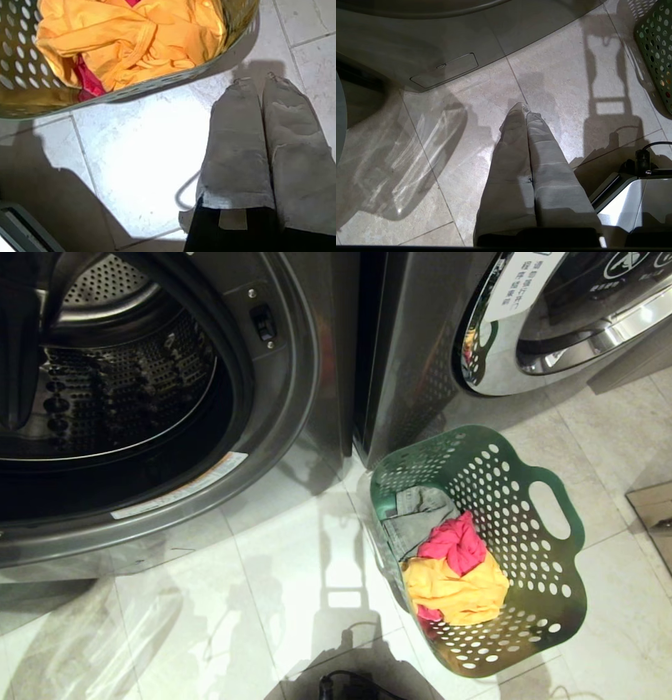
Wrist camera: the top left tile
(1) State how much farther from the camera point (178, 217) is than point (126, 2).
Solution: 13.1cm
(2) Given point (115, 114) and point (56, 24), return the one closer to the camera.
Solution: Point (56, 24)
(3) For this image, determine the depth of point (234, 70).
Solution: 66.9cm
